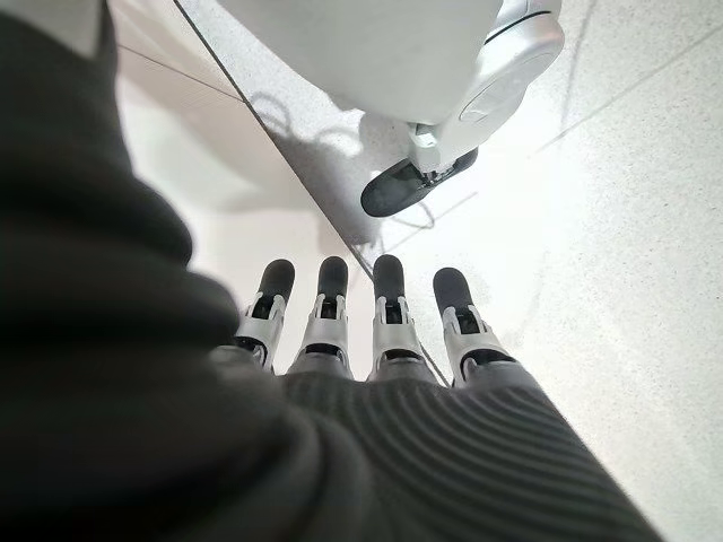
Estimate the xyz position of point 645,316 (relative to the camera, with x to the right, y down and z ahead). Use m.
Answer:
(0.439, 0.060, 0.467)

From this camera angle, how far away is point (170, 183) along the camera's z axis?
0.791ft

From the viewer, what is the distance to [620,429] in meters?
0.50

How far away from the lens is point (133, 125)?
245 mm

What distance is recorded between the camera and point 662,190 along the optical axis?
1.428 ft

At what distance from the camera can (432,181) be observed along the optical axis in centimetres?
47.2

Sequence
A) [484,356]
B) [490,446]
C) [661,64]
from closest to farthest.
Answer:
[490,446] < [484,356] < [661,64]

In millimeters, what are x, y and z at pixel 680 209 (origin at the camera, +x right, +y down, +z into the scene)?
(457, -85, 433)

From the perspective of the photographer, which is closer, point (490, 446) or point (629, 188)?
point (490, 446)

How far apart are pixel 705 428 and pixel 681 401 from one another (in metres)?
0.06

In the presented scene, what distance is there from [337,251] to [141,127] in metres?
0.27

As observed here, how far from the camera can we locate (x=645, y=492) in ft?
1.64

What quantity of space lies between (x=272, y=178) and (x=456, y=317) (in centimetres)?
34.2

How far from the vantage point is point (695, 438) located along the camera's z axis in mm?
472

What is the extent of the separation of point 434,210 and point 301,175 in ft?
0.72

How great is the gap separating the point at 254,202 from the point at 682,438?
2.243 feet

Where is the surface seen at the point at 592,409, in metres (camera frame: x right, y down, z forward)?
(0.394, 0.205, 0.506)

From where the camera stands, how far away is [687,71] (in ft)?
1.33

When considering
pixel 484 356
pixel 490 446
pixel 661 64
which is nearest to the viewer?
pixel 490 446

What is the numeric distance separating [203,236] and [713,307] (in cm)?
64.4

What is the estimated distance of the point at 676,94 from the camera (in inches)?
16.28

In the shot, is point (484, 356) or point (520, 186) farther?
point (520, 186)
